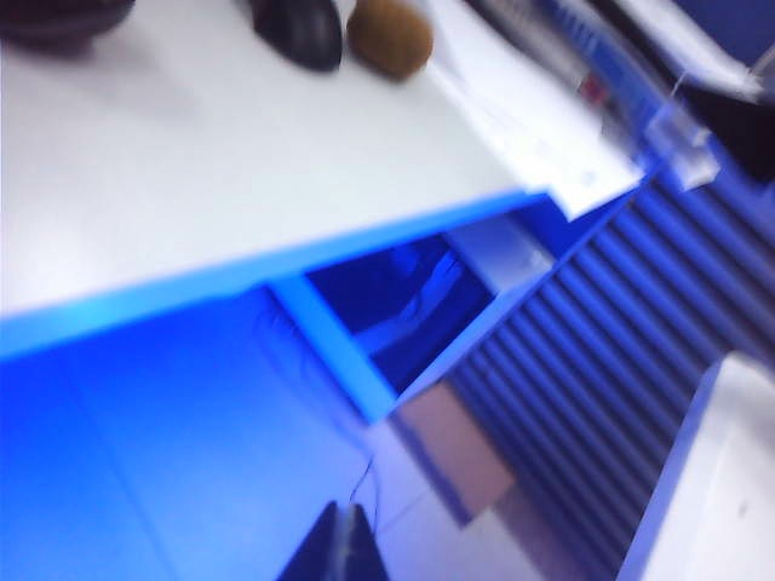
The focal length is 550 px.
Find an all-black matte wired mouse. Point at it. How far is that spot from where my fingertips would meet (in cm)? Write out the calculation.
Where the fingertips would meet: pixel (344, 512), depth ≈ 9.5 cm
All-black matte wired mouse: pixel (303, 29), depth ≈ 37.8 cm
Ahead = object depth - fingertip depth = 37.8 - 9.5 = 28.3 cm
Right of the fingertips ≈ -5.5 cm
Down from the fingertips ≈ -21.7 cm
Total distance = √(ahead² + right² + down²) = √(28.3² + (-5.5)² + (-21.7)²) = 36.1 cm
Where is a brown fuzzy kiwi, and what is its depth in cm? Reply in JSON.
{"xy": [389, 33], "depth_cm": 42.1}
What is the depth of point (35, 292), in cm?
19.1
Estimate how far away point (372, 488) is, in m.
1.032
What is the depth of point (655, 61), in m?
0.585
